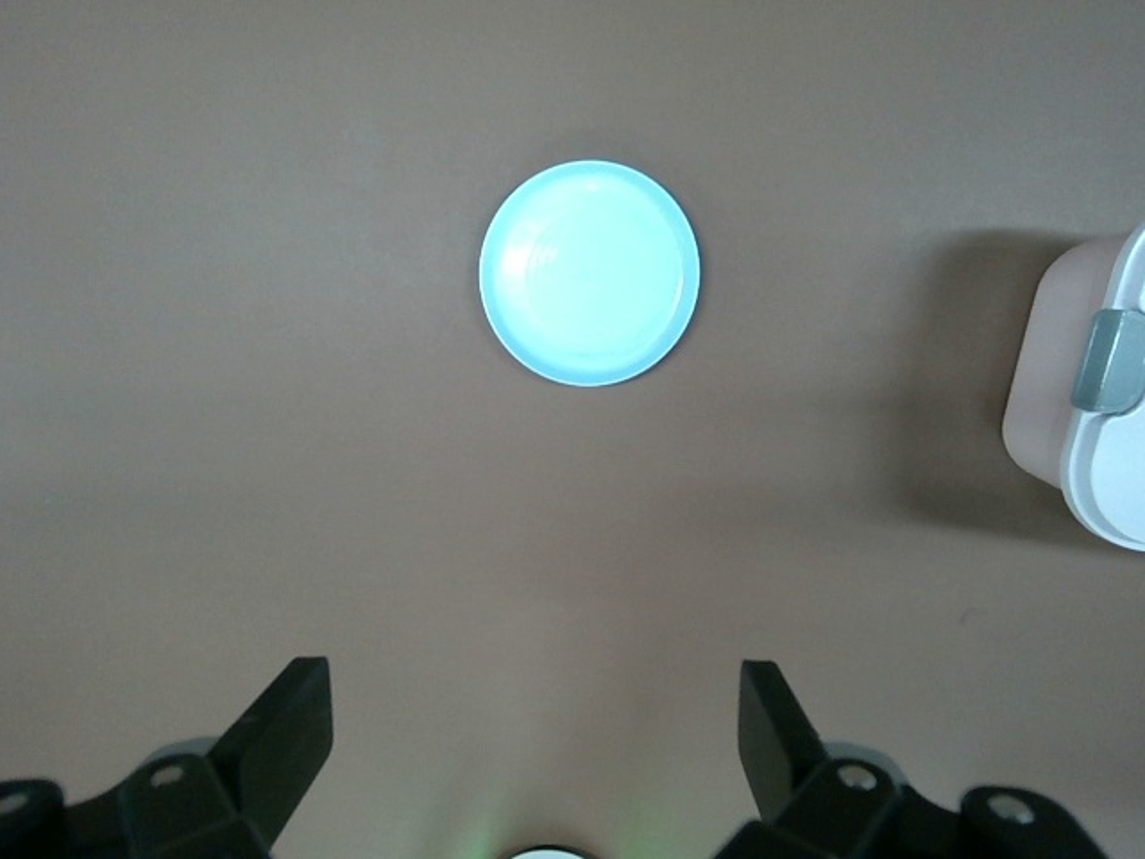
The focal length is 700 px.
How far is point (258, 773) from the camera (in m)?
0.118
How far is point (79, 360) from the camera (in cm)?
64.1
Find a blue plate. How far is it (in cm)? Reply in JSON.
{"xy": [591, 258], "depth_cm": 58.4}
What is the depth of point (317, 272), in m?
0.611
